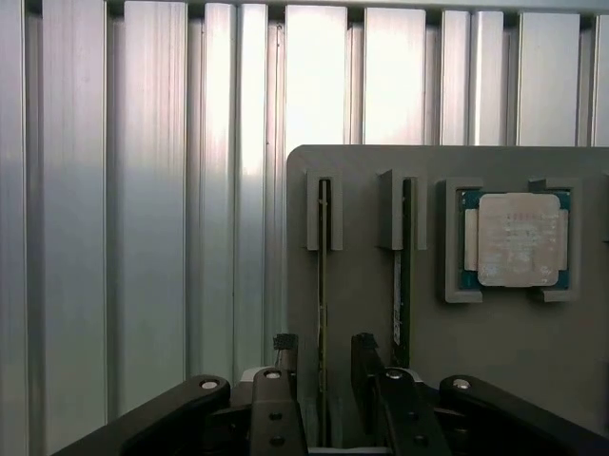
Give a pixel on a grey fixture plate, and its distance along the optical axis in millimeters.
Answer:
(362, 314), 182 millimeters

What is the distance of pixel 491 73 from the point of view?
0.190 m

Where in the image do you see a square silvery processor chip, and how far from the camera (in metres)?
[519,240], 0.171 metres

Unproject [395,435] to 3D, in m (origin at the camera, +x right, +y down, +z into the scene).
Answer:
(0.019, 0.041, 0.076)

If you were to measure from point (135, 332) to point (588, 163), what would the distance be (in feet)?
0.797

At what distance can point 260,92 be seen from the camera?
0.618 feet

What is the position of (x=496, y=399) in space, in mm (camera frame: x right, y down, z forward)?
(47, 41, 91)

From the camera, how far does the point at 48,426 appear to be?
188 millimetres

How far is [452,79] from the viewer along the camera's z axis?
0.191 meters

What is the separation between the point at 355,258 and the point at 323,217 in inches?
1.29

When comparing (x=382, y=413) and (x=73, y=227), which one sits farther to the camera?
(x=73, y=227)

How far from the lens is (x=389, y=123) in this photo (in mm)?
190

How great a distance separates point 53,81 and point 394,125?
0.565 feet

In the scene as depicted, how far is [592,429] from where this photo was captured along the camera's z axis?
0.188 meters

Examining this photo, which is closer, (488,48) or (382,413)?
(382,413)

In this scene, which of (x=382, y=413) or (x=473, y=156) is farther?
(x=473, y=156)

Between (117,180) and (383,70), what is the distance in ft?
0.476

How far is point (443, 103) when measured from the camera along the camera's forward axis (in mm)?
191

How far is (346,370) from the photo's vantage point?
0.595 ft
